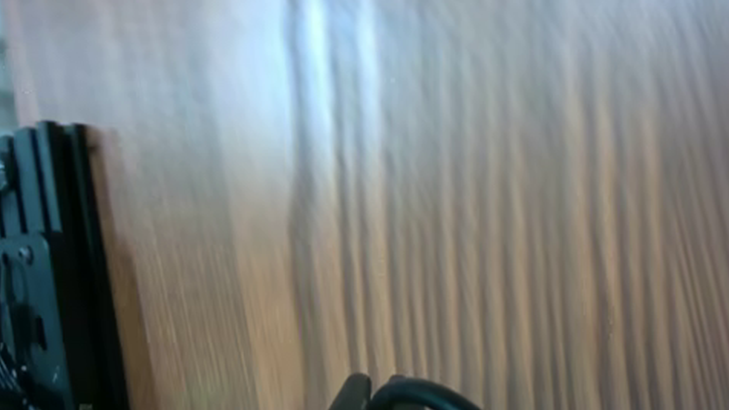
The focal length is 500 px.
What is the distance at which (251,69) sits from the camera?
0.20 meters

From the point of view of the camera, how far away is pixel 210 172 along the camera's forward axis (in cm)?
20.9

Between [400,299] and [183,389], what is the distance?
12.0cm

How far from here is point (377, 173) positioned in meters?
0.17

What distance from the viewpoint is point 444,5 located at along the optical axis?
158 mm

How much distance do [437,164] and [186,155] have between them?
0.11 m

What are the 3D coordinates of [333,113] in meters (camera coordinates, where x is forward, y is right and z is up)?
(0.179, -0.011, 0.032)

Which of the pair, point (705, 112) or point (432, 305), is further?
point (432, 305)

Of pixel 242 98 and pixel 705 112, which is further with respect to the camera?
pixel 242 98

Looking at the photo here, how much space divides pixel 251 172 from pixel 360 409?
0.447ft

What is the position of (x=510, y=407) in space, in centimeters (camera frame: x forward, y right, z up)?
(15.1, 4.6, -6.4)

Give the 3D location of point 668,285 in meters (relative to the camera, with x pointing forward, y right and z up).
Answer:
(0.130, 0.082, -0.022)

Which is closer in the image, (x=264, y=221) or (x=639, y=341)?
(x=639, y=341)

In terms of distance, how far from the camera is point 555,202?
143 mm

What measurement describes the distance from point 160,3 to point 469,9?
0.456ft

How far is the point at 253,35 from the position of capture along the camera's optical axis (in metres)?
0.20

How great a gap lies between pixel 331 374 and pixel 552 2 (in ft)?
0.47

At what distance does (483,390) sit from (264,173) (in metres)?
0.11

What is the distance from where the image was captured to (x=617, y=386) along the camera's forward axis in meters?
0.14

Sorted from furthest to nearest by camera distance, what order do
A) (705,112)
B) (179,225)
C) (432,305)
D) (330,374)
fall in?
1. (179,225)
2. (330,374)
3. (432,305)
4. (705,112)

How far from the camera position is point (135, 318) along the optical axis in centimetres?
23.5

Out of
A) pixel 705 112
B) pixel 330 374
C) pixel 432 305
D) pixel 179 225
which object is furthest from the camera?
pixel 179 225

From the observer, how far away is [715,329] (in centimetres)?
12.5
